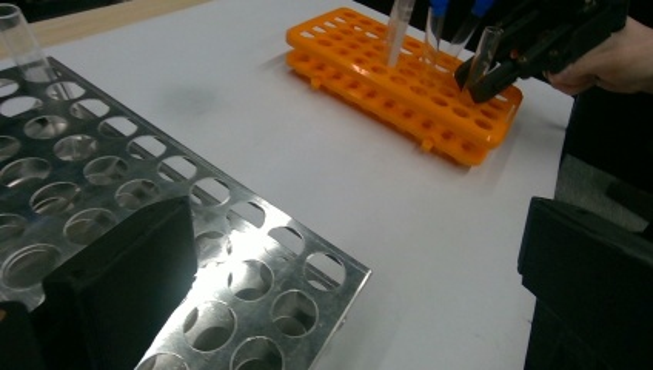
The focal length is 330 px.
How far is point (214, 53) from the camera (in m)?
0.39
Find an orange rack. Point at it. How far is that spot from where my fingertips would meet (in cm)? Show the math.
Where the fingertips would meet: pixel (357, 204), depth ≈ 11.2 cm
Orange rack: pixel (408, 93), depth ≈ 31.4 cm
Forward = object depth − fingertip depth = 31.4 − 11.2 = 20.2 cm
Right of the fingertips ≈ 6.8 cm
Down from the fingertips ≈ -9.3 cm
Total distance = √(forward² + right² + down²) = √(20.2² + 6.8² + (-9.3)²) = 23.3 cm
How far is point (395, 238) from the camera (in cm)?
26.1
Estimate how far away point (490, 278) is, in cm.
25.2
